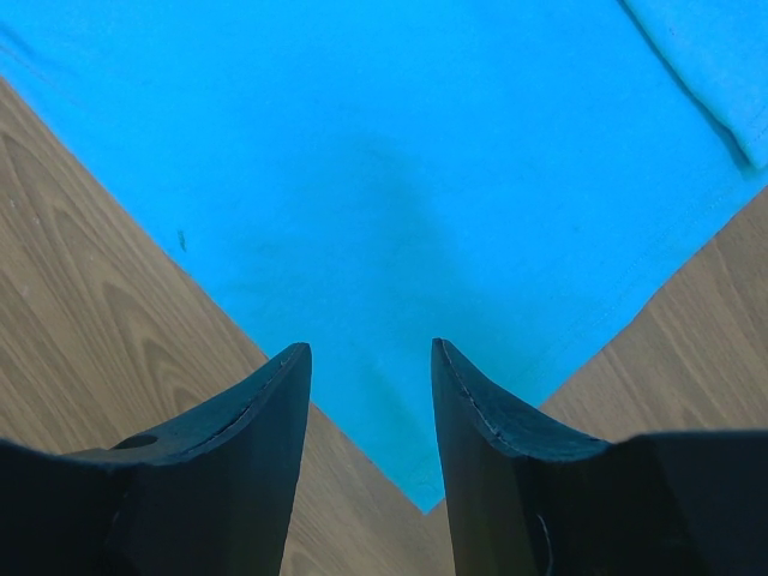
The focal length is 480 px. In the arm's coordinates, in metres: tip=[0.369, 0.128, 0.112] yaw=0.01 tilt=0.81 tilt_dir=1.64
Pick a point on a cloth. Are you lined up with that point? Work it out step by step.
Cloth: pixel (379, 179)
Spot straight below the gripper: (387, 319)
Offset right in the image ≈ -0.002 m
Offset up in the image ≈ 0.068 m
Image right, in the arm's axes = (cos(yaw), sin(yaw)) = (cos(0.01), sin(0.01)) = (1.000, 0.010)
Image up, in the arm's axes = (-sin(yaw), cos(yaw)) = (-0.010, 1.000)
Move = offset right · image right + offset up · image up = -0.002 · (1.000, 0.010) + 0.068 · (-0.010, 1.000) = (-0.003, 0.068) m
Target = tip + move = (0.369, 0.128) + (-0.003, 0.068) = (0.366, 0.196) m
Distance to move = √((-0.003)² + 0.068²) = 0.068 m
Lined up (within 0.02 m)? 0.068 ≥ 0.02, so no
